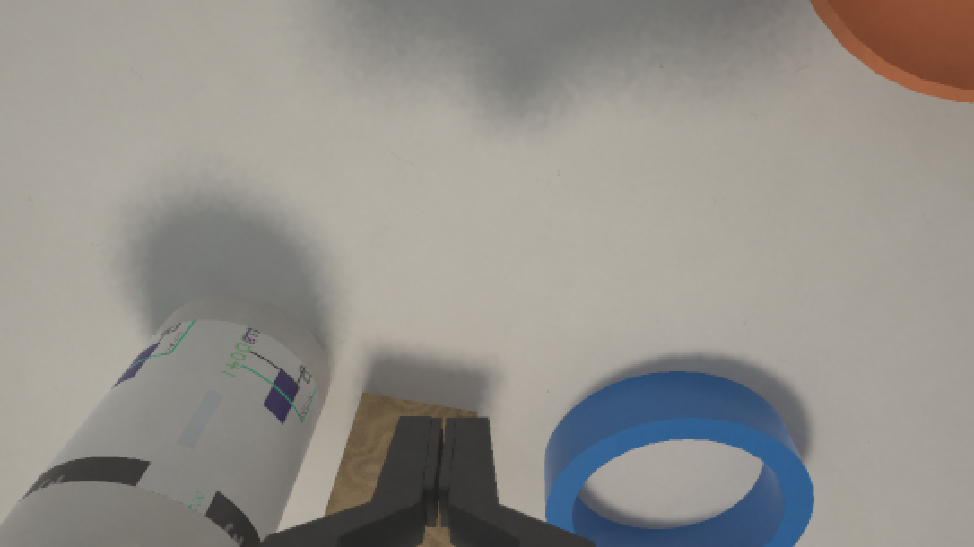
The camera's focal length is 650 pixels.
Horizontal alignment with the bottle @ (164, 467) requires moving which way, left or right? Left, I think.
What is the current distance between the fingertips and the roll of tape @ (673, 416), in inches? 4.4 inches, roughly.
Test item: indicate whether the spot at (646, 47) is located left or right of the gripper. Right!
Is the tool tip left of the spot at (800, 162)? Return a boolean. true
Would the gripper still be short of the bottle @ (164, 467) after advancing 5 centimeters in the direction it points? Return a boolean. false
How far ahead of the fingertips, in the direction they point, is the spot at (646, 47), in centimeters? Roughly 8.8 centimeters ahead of the tips.
